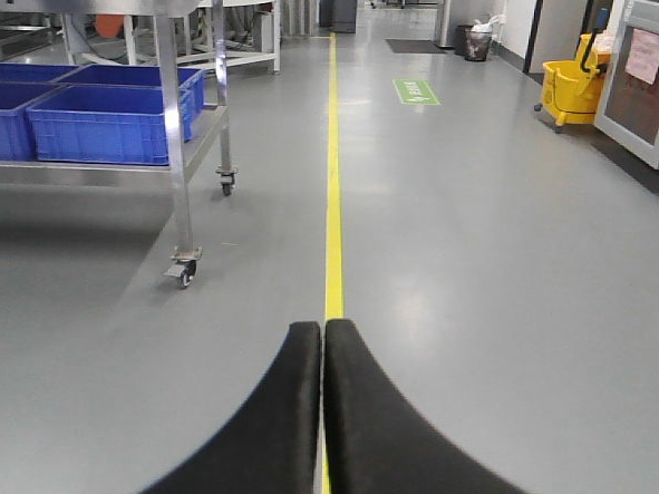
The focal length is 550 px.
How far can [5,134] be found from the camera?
165.3 cm

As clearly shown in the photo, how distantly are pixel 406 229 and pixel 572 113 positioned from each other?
169.2 centimetres

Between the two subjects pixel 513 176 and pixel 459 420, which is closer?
pixel 459 420

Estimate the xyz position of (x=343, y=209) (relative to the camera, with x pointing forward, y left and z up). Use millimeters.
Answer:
(2353, -62, 162)

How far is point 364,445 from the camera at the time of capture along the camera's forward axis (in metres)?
0.074

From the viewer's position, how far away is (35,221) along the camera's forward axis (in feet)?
7.117

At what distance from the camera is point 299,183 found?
8.448 ft

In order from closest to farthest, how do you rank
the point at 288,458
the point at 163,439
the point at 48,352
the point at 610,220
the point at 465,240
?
the point at 288,458
the point at 163,439
the point at 48,352
the point at 465,240
the point at 610,220

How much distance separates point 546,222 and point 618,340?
2.500 feet

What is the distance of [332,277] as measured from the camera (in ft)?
6.178

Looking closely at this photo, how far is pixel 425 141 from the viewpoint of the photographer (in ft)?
10.407

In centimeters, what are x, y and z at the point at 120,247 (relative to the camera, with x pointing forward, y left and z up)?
(201.1, 75.9, 0.0)

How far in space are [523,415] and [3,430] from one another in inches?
47.72

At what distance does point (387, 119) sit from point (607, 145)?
4.183 feet

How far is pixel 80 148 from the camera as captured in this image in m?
1.700

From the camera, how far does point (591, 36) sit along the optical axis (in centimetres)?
306.4

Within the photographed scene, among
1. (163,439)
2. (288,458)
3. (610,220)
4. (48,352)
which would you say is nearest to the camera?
(288,458)

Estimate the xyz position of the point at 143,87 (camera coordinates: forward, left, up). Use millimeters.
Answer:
(1901, 647, 555)

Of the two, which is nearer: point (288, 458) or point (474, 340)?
point (288, 458)

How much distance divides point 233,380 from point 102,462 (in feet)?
1.155

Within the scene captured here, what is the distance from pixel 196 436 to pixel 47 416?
1.183 ft

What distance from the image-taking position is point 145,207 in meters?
2.302

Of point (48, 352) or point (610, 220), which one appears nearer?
point (48, 352)
